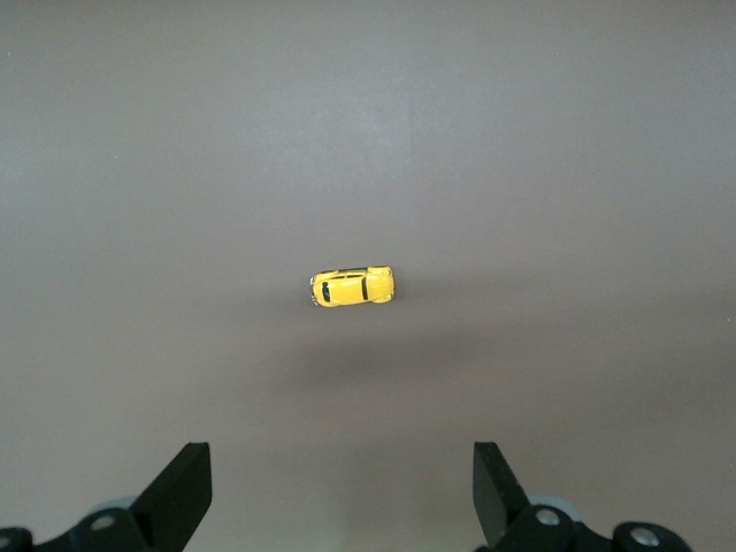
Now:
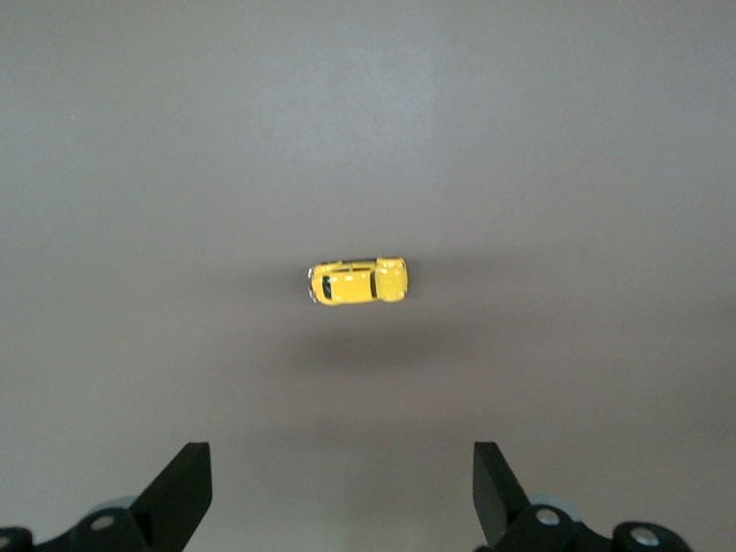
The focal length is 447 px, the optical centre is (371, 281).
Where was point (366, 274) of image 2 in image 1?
[358, 280]
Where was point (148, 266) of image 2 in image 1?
[174, 279]
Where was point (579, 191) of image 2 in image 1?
[535, 206]
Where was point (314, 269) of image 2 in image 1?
[315, 277]
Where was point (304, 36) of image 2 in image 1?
[302, 86]
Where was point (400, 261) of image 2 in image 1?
[387, 269]
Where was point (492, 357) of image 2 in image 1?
[470, 349]
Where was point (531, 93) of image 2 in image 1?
[491, 127]
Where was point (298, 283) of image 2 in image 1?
[301, 290]
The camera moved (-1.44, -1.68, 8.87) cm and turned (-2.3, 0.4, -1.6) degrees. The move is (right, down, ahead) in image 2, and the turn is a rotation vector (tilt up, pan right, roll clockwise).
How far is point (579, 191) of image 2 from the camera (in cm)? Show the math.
Match in image 1: (535, 206)
Lens distortion: small
Without the rotation = (535, 206) rotated by (2.3, -0.4, 1.6) degrees = (535, 192)
Parallax in x = 535 − 579 = -44 px
Pixels from centre = 535 − 371 = 164 px
Depth = (focal length × move right − pixels from centre × move ahead) / parallax = (447 × (-1.44) − 164 × 8.87) / (-44) = (-643.68 − 1454.68) / (-44) = -2098.36 / (-44) = 47.7 cm
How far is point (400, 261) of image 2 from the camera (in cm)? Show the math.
Match in image 1: (387, 269)
Lens distortion: small
Without the rotation = (387, 269) rotated by (2.3, -0.4, 1.6) degrees = (384, 251)
Parallax in x = 384 − 400 = -16 px
Pixels from centre = 384 − 371 = 13 px
Depth = (focal length × move right − pixels from centre × move ahead) / parallax = (447 × (-1.44) − 13 × 8.87) / (-16) = (-643.68 − 115.31) / (-16) = -758.99 / (-16) = 47.4 cm
